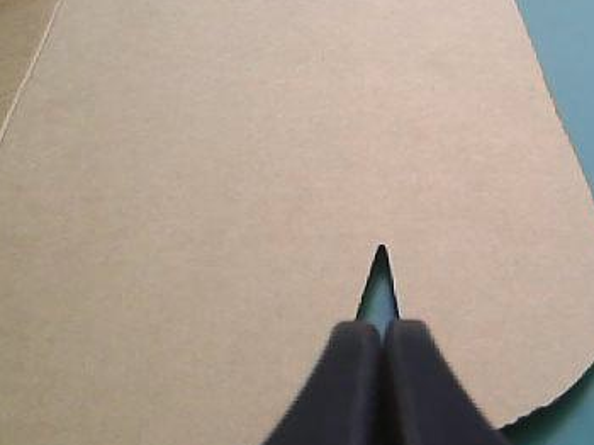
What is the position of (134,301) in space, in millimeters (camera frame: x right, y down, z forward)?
(-65, 31, 348)

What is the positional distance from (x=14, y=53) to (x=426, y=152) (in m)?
0.244

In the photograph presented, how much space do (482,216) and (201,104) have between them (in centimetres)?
16.1

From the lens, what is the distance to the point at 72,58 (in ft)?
1.567

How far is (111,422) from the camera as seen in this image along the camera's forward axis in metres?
0.310

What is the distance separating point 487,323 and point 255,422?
0.098 metres

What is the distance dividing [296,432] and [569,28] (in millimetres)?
446

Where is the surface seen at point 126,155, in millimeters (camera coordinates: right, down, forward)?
(-82, -33, 413)

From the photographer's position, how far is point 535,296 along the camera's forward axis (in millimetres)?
339

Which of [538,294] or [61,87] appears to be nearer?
[538,294]

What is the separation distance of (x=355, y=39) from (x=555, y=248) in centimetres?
18.6

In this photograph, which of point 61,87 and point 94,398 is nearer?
point 94,398

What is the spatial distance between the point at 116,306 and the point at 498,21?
284 mm

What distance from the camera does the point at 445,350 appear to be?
32.2cm

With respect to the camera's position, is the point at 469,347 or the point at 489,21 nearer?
the point at 469,347

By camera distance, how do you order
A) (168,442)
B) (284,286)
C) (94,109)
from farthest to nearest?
1. (94,109)
2. (284,286)
3. (168,442)

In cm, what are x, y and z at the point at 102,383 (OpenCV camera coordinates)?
(-7.1, 5.8, 32.2)

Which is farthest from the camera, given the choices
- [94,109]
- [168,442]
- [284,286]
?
[94,109]

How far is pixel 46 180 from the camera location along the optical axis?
1.325 ft

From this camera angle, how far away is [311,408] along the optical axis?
0.095 meters

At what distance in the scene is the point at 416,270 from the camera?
35.1 cm

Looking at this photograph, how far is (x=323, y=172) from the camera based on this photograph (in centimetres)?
39.8

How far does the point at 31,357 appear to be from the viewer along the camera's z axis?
0.332 meters
